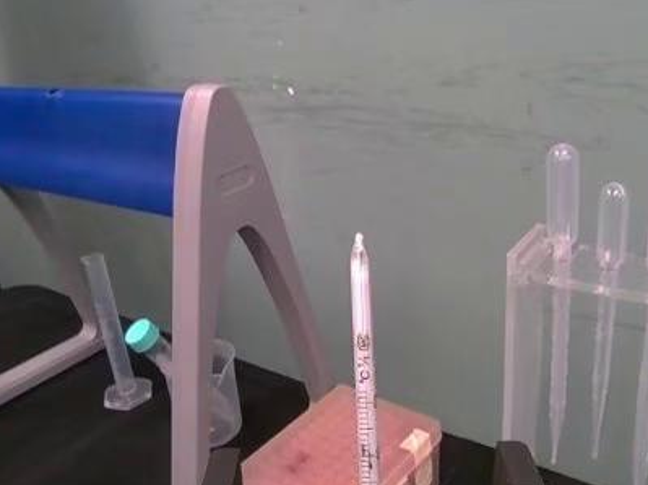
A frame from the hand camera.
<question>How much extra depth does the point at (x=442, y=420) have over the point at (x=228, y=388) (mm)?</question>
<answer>By about 340 mm.</answer>
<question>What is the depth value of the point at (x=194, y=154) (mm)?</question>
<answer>About 336 mm.</answer>
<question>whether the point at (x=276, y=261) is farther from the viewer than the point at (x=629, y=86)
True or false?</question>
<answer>False.</answer>
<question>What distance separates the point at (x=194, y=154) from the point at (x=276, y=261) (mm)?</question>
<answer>That's roughly 97 mm.</answer>
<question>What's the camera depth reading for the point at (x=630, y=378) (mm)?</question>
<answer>Around 608 mm.</answer>
